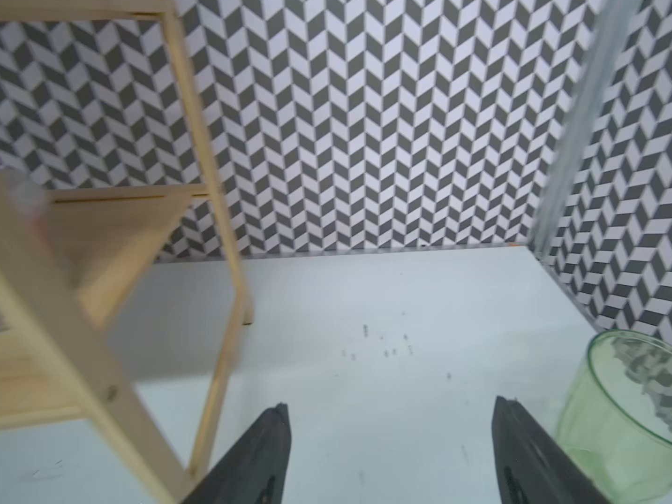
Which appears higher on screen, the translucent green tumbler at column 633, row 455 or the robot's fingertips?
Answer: the robot's fingertips
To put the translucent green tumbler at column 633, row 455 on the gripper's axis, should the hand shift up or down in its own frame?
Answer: down
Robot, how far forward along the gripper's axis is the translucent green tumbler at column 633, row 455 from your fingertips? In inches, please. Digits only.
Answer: 2.1
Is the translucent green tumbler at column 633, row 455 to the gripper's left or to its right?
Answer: right
